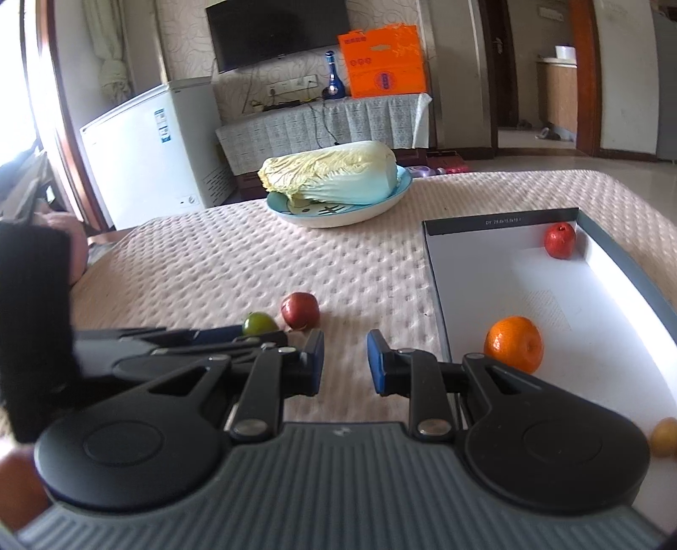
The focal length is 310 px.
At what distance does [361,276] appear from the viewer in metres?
0.295

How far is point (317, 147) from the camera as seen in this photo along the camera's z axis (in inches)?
65.38

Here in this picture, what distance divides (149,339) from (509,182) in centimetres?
48.8

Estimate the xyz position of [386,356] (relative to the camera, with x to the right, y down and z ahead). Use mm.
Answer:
(14, 31, 97)

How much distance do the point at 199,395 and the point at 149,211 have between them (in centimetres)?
208.6

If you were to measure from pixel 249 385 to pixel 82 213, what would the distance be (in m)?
2.540

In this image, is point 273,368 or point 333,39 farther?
point 333,39

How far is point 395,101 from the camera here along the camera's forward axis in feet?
4.804

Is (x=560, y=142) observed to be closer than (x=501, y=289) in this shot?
No

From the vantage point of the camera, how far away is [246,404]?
2.49 inches

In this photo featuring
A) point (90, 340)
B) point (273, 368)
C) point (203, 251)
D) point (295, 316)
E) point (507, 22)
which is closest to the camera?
point (273, 368)

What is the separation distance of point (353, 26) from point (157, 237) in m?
1.857

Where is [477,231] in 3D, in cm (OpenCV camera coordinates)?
(12.4, -2.6, 27.2)

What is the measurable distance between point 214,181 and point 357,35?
3.929 feet

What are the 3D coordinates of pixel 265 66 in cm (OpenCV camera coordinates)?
(-51.3, -128.9, 176.5)

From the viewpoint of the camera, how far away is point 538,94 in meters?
2.557

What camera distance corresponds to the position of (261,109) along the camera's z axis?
1919mm

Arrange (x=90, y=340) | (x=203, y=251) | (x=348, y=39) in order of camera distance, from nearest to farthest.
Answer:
(x=90, y=340)
(x=203, y=251)
(x=348, y=39)

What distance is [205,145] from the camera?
1697mm

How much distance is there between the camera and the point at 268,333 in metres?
0.217

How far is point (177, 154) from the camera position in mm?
1507

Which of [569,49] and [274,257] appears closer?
[274,257]

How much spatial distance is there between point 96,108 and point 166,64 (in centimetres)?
62.3
